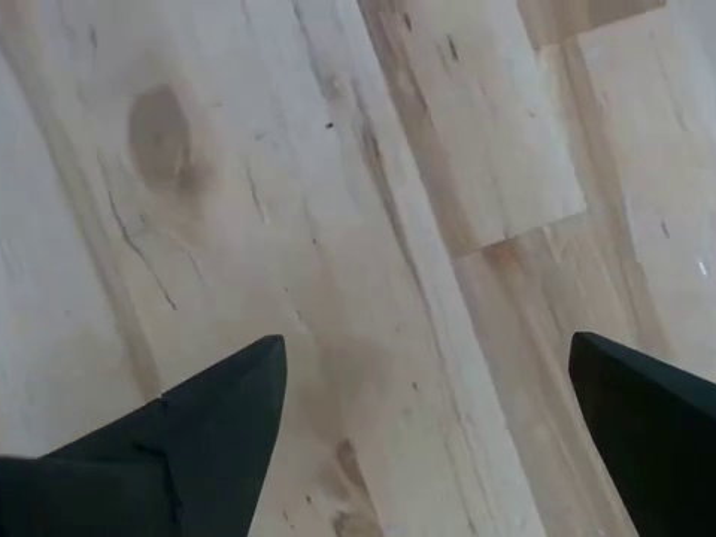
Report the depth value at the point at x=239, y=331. 13.9 centimetres
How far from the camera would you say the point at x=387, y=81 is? 13.9 centimetres
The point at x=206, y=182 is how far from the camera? 14.0 centimetres
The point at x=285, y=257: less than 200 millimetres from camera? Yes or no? yes
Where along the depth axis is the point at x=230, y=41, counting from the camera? 14.0 centimetres
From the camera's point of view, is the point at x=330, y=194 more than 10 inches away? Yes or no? no
